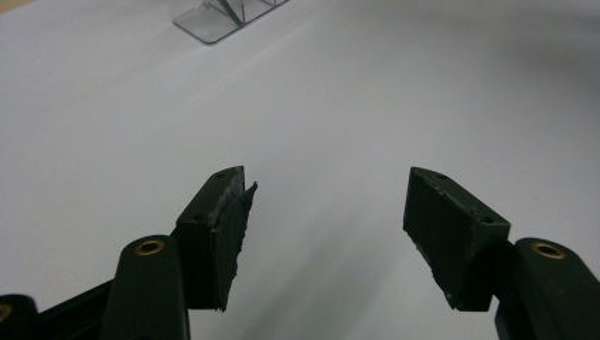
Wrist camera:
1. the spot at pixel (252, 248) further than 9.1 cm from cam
Yep.
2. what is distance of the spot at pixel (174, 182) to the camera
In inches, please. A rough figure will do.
8
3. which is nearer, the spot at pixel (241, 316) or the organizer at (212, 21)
spot at pixel (241, 316)
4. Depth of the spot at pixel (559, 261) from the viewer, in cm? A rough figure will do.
6
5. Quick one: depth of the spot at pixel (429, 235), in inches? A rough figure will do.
3
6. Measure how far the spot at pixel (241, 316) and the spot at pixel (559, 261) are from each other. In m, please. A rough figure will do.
0.14
